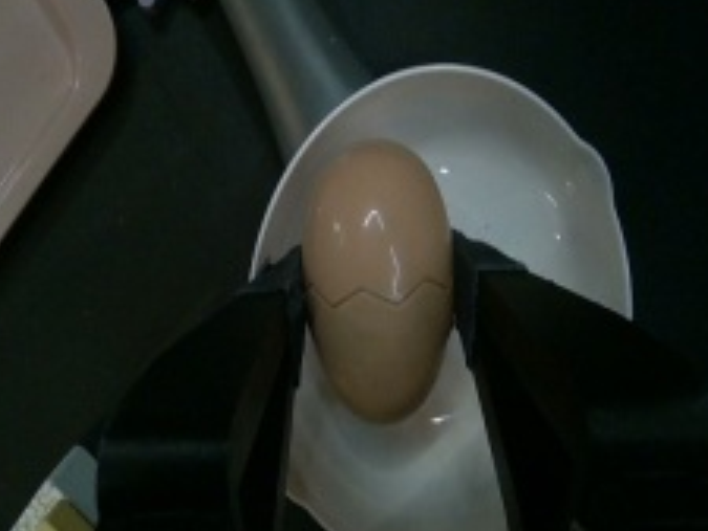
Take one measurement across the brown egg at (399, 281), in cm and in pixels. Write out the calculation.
Real span ≈ 3.6 cm
Edge pixels: (306, 281), (451, 281)
Span in the image = 451 - 306 = 145 px
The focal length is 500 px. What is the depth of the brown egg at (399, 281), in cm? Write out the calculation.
Distance = focal length · real span / span in the image = 500 · 3.6 / 145 = 12.4 cm
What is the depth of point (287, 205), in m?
0.145
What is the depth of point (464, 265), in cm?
12.4
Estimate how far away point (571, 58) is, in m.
0.167
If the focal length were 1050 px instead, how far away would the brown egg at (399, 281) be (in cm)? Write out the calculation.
Distance = focal length · real span / span in the image = 1050 · 3.6 / 145 = 26.1 cm
